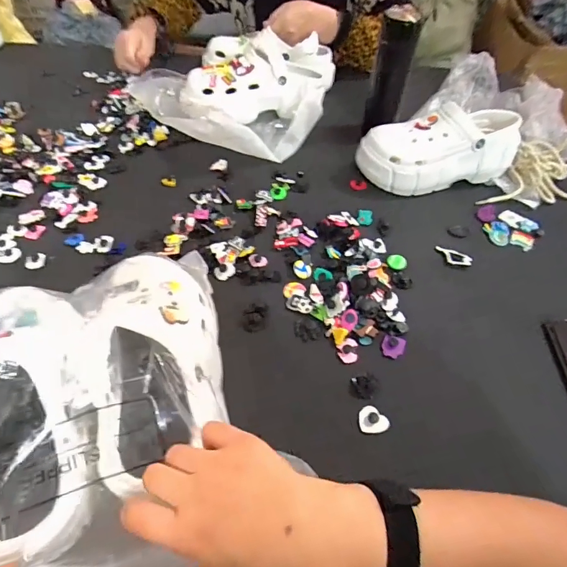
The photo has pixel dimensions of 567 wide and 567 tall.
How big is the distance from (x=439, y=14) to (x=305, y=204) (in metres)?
2.116

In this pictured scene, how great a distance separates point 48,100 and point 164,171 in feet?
1.188

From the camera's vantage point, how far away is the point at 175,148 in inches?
28.09

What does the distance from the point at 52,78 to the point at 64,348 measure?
802 millimetres

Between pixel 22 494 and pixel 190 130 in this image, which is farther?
pixel 190 130

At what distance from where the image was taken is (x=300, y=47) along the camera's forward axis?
76.3cm

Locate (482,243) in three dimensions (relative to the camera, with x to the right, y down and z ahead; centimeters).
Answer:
(27.9, -5.6, 56.1)

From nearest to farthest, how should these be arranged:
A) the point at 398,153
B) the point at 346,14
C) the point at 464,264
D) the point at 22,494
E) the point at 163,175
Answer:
the point at 22,494, the point at 464,264, the point at 398,153, the point at 163,175, the point at 346,14

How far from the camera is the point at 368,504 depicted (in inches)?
9.43

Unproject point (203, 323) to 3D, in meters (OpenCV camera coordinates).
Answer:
(-0.082, 0.041, 0.408)

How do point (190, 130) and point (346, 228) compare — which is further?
point (190, 130)

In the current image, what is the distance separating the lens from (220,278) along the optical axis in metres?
0.517

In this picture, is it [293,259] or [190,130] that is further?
[190,130]

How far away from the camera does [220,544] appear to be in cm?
23.1

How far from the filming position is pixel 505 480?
0.436 meters

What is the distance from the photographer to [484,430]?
0.453 metres

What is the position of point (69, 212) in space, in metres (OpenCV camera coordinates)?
(-0.316, -0.104, 0.588)

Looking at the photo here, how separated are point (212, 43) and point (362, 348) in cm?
70.2

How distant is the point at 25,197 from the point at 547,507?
73.8 centimetres

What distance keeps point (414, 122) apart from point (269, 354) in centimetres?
41.7

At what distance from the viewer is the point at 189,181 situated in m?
0.653

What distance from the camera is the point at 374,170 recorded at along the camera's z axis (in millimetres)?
615

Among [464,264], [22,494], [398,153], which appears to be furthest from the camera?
[398,153]
